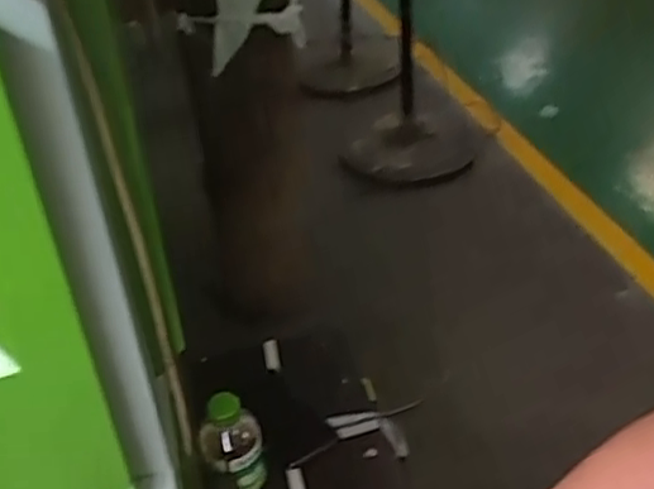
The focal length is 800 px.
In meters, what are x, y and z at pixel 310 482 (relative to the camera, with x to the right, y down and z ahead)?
(-0.020, 0.286, 0.970)

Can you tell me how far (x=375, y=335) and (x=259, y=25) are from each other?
0.86 m

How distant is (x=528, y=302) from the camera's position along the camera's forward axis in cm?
222.5

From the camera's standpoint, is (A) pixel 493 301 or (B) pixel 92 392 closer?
(B) pixel 92 392

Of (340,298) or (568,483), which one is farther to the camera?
(340,298)

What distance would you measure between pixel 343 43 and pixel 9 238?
249.9cm

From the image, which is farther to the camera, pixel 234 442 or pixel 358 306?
pixel 358 306

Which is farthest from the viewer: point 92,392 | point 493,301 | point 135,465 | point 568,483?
point 493,301

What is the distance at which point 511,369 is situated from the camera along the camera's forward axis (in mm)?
2148

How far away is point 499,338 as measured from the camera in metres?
2.15

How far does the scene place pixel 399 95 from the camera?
2480 millimetres

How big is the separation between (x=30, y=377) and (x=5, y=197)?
0.15m

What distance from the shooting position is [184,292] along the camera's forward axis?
1.80 m

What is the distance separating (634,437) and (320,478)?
54.9 centimetres

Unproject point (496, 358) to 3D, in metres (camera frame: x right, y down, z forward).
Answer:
(0.448, 0.301, 2.146)

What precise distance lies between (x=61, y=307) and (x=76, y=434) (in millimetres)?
121

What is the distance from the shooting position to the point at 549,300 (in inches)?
87.96

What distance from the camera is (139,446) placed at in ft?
2.40

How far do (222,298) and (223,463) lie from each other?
0.98m

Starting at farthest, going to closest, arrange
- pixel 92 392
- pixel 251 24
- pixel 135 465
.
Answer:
pixel 251 24, pixel 135 465, pixel 92 392

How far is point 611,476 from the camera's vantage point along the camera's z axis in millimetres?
476

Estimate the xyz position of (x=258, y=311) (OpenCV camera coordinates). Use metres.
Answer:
(-0.161, 0.158, 1.883)

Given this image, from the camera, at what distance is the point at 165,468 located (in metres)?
0.75
